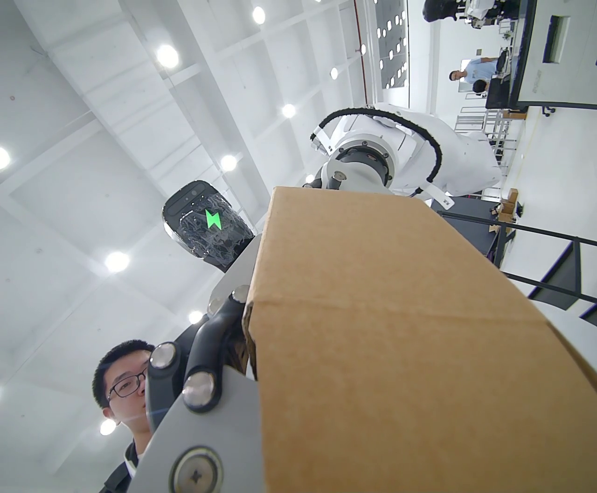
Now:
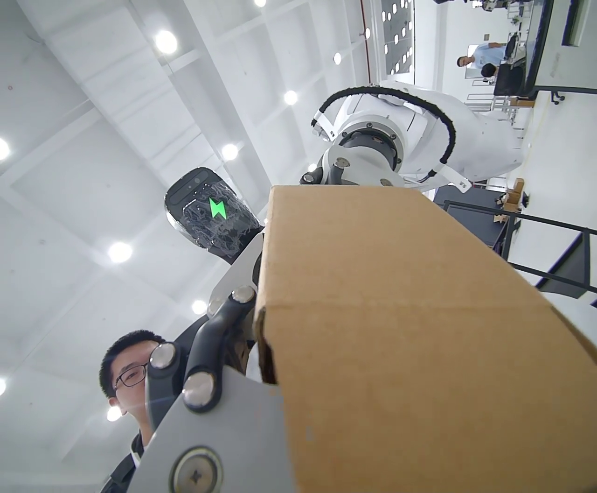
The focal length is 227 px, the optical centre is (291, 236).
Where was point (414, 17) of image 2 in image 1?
[408, 33]
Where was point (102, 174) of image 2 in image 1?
[102, 184]
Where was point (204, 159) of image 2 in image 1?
[203, 170]
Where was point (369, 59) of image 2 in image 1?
[365, 75]
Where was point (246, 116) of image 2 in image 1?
[245, 129]
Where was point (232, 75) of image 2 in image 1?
[232, 89]
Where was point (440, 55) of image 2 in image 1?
[434, 69]
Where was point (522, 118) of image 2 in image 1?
[514, 130]
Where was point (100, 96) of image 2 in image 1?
[101, 108]
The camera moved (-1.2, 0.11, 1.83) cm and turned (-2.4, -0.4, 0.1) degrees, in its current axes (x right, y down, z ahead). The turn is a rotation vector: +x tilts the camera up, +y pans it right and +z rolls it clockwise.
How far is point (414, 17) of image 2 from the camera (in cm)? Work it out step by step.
Match in image 1: (408, 33)
Lens distortion: too large to triangulate
Depth ~ 426.9 cm
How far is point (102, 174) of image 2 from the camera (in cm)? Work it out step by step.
Match in image 1: (102, 184)
Lens distortion: small
Corrected for the turn = (102, 184) rotated by (2.4, 0.4, -0.1) degrees = (103, 175)
Shift in x = 103 - 102 = 1 px, too small to triangulate
Depth ~ 259.0 cm
